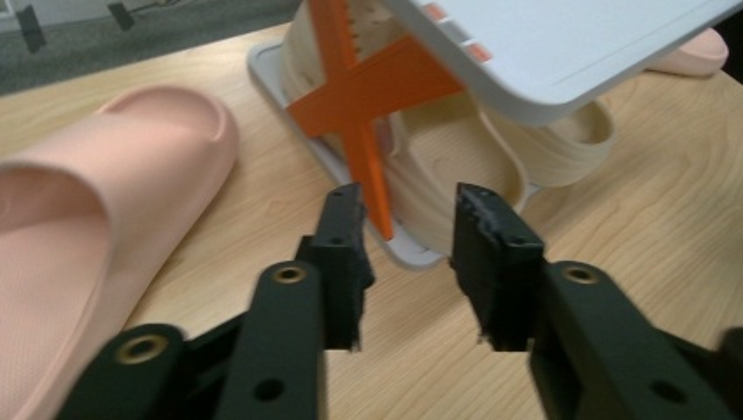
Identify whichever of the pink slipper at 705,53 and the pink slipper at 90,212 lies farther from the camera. the pink slipper at 705,53
